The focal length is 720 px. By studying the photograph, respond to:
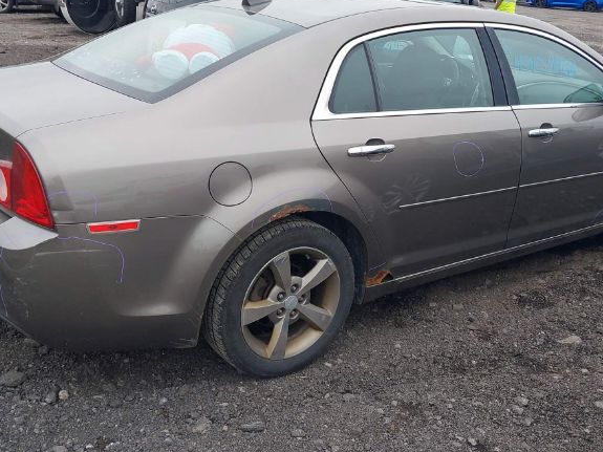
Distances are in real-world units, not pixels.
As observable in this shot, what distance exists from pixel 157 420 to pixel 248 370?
424mm

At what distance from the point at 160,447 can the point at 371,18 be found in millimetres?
2101

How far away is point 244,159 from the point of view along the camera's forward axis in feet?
9.30

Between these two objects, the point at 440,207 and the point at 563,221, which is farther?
the point at 563,221

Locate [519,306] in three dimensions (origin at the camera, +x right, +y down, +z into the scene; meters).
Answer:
(1.21, 0.45, 3.98)

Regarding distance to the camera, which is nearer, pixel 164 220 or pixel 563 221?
pixel 164 220

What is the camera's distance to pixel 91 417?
2.92 m

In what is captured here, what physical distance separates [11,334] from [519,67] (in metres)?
2.89

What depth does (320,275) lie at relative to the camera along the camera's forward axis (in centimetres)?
314

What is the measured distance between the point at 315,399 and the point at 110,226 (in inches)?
45.6

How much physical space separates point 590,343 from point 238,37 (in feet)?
7.57

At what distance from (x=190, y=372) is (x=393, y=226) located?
3.71 ft

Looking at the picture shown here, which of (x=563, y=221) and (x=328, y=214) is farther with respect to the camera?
(x=563, y=221)

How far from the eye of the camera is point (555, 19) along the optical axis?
26.7 meters

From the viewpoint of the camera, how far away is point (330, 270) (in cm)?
316

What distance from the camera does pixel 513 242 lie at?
3.91 m

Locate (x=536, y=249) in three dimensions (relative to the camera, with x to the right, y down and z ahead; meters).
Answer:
(1.34, 0.13, 4.10)

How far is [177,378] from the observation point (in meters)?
3.20

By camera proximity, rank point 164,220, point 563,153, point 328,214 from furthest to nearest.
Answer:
point 563,153
point 328,214
point 164,220

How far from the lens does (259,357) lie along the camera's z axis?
312 cm

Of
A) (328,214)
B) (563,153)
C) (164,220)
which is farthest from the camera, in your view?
(563,153)

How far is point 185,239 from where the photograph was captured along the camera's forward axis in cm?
274

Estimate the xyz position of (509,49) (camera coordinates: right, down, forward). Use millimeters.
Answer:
(1106, -938, 3803)
